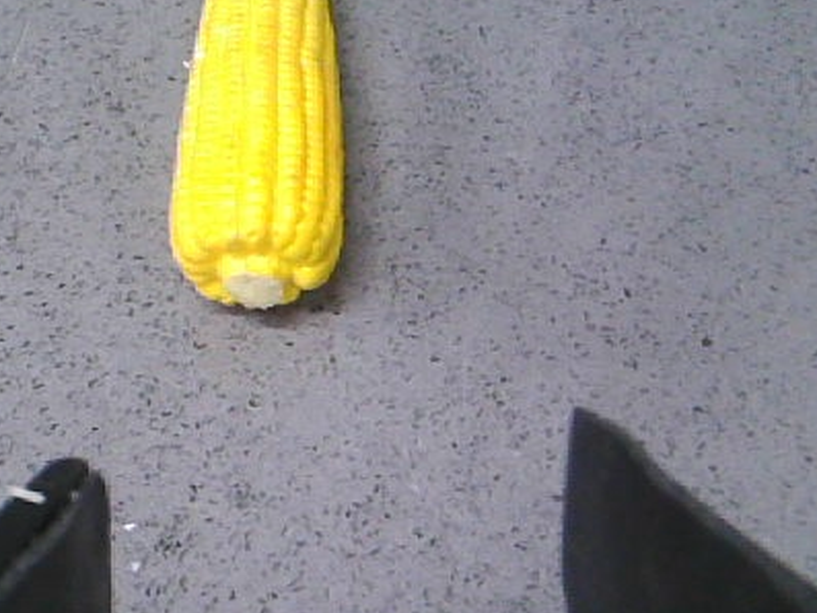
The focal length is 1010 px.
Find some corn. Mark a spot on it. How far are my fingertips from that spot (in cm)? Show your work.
Where the fingertips would meet: pixel (348, 525), depth ≈ 11.7 cm
Corn: pixel (258, 173), depth ≈ 28.4 cm
Ahead = object depth - fingertip depth = 28.4 - 11.7 = 16.7 cm
Right of the fingertips ≈ -2.1 cm
Down from the fingertips ≈ -5.3 cm
Distance = √(ahead² + right² + down²) = √(16.7² + (-2.1)² + (-5.3)²) = 17.6 cm
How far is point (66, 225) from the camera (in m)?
0.328
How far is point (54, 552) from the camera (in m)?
0.095
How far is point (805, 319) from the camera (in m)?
0.314
